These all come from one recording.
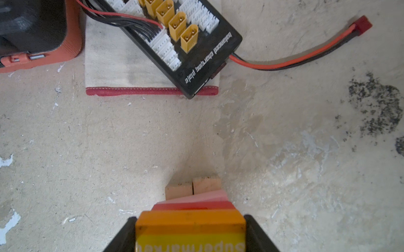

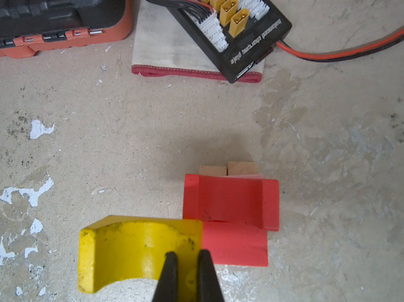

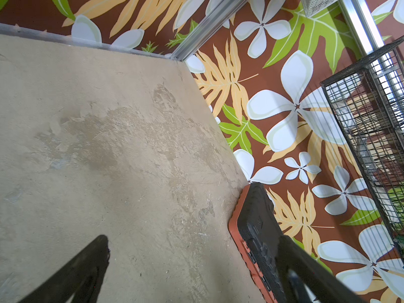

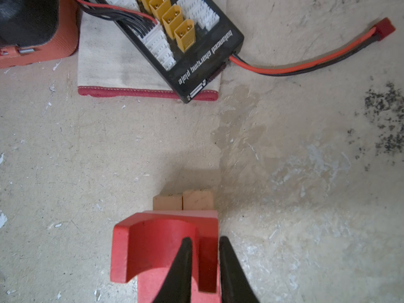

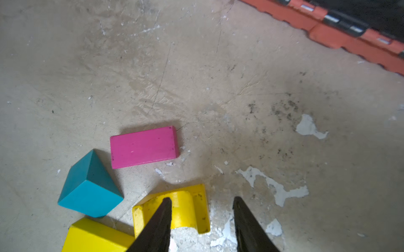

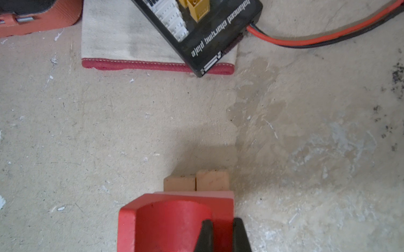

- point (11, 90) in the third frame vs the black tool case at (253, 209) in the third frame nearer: point (11, 90) in the third frame
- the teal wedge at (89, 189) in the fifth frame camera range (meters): 0.121
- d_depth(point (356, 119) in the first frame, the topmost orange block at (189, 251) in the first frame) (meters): 0.097
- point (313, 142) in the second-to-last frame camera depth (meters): 0.142
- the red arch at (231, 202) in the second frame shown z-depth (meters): 0.143
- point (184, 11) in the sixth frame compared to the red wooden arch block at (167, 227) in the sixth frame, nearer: red wooden arch block at (167, 227) in the sixth frame
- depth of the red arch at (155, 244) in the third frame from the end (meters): 0.106
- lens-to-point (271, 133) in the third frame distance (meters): 0.553
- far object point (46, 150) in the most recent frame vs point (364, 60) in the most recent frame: point (46, 150) in the most recent frame
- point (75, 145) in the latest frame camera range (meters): 0.174
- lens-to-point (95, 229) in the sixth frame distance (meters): 0.165
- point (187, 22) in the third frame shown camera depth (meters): 0.468
